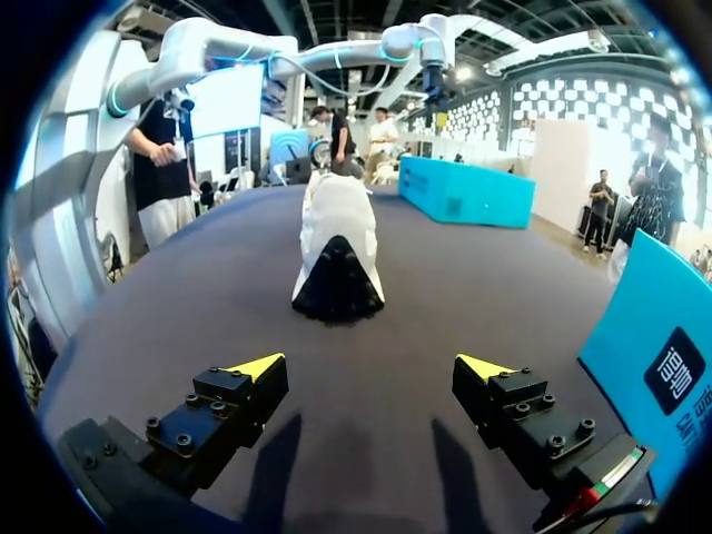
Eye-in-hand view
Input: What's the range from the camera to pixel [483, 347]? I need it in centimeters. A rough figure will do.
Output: 19 centimeters
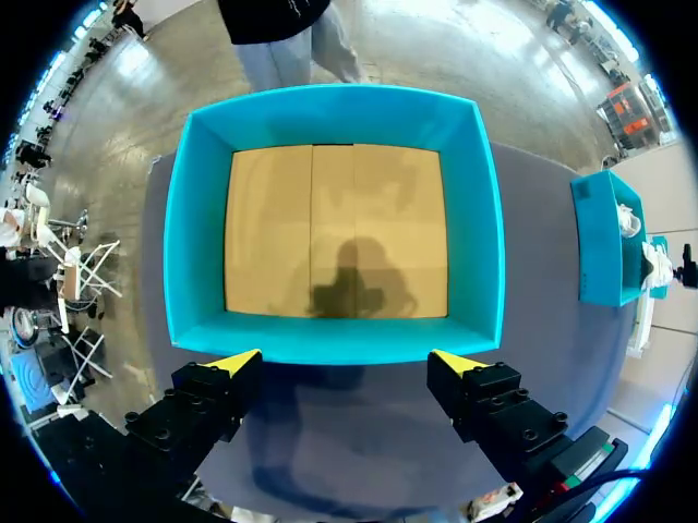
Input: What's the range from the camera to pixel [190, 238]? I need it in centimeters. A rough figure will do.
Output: 24 centimeters
